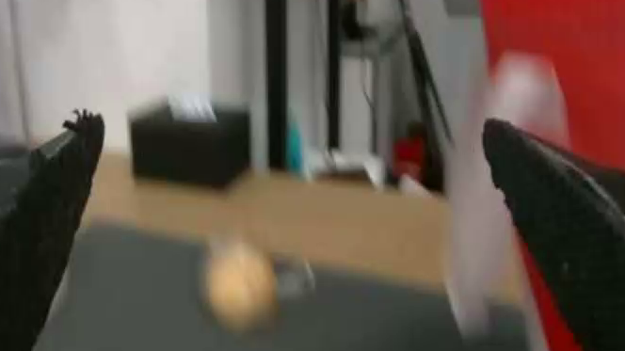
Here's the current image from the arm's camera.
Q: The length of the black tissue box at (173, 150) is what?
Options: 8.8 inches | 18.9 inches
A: 8.8 inches
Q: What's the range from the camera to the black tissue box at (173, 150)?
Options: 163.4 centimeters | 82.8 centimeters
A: 82.8 centimeters
